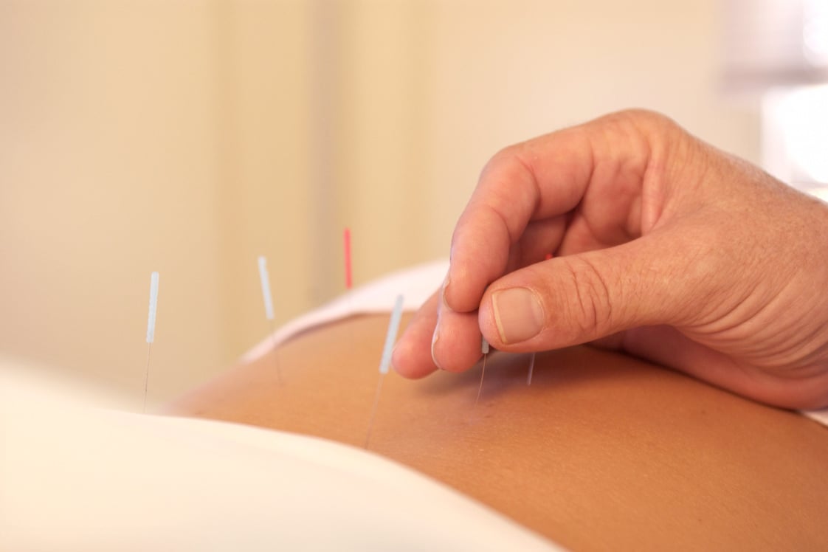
Guess how far the acupuncture needle at [385, 360] is from the lens. Measure in cm.
Maybe 30.6 cm.
